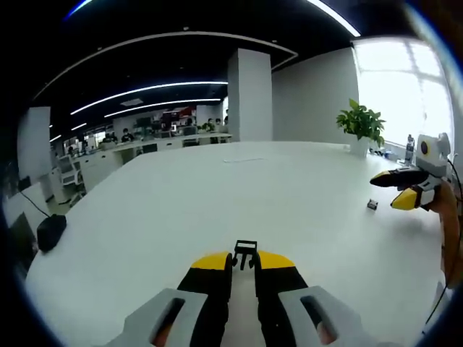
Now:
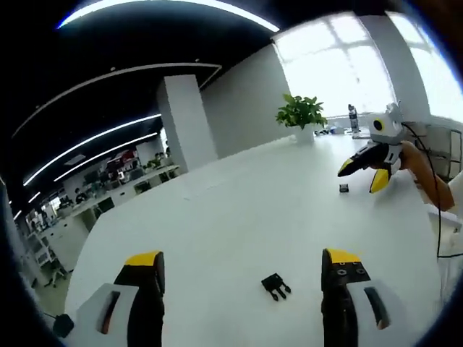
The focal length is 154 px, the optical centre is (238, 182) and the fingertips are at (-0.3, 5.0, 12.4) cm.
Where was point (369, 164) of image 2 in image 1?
[404, 184]
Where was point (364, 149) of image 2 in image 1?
[405, 169]
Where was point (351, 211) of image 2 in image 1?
[369, 228]
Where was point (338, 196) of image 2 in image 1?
[364, 210]
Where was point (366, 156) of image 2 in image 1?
[404, 176]
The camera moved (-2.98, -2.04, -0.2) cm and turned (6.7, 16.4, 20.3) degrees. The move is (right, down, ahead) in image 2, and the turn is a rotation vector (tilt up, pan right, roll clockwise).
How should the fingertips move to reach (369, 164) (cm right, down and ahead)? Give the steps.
In image 1: (404, 184)
Lens distortion: too large to triangulate
Depth by eye: about 19.7 cm
Right of the camera: about 23.2 cm
Down from the camera: about -3.2 cm
Offset = (right, down, depth) - fingertips = (23.2, -3.2, 19.7) - (-0.3, 5.0, 12.4) = (23.5, -8.2, 7.3) cm
Between the fingers? no
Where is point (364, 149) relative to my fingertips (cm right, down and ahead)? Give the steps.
In image 1: (405, 169)
Lens distortion: too large to triangulate
Depth by eye: about 20.0 cm
Right of the camera: about 22.4 cm
Down from the camera: about -5.9 cm
Offset = (right, down, depth) - fingertips = (22.4, -5.9, 20.0) - (-0.3, 5.0, 12.4) = (22.7, -10.9, 7.6) cm
Between the fingers? no
